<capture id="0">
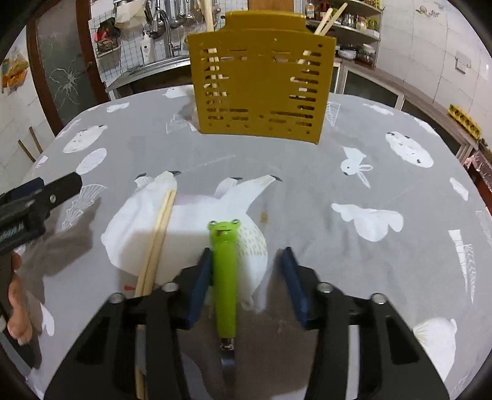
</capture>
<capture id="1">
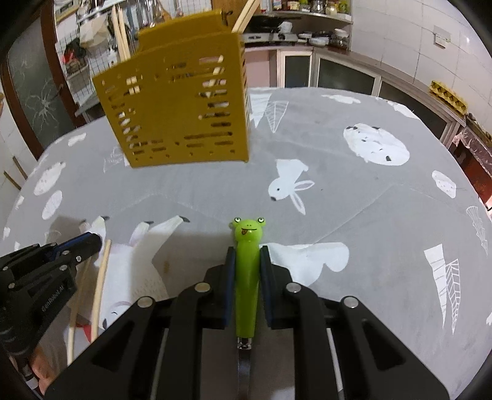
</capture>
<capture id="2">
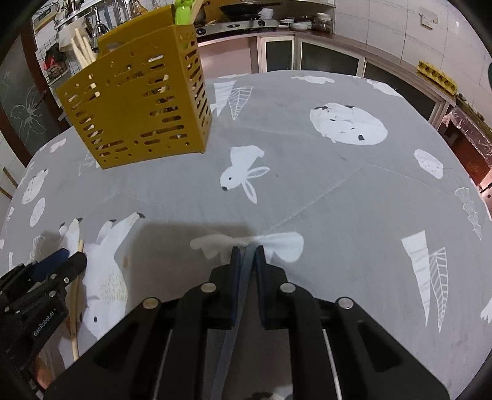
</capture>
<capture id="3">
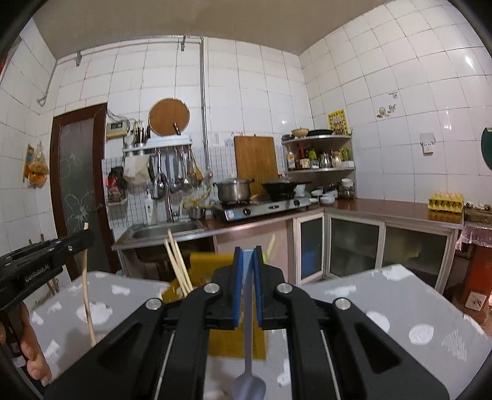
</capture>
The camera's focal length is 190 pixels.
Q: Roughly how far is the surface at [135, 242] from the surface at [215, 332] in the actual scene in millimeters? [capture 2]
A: Approximately 95 mm
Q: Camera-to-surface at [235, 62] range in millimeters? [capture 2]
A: Approximately 957 mm
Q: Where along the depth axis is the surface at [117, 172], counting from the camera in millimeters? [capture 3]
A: Approximately 1227 mm
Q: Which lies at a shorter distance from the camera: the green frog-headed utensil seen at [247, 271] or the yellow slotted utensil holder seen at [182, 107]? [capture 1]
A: The green frog-headed utensil
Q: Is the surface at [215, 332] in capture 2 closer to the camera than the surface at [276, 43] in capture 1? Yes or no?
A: Yes
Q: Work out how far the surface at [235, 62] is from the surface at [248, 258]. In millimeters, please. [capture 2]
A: Approximately 1239 mm
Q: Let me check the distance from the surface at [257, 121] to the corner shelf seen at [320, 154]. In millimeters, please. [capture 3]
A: Approximately 753 mm
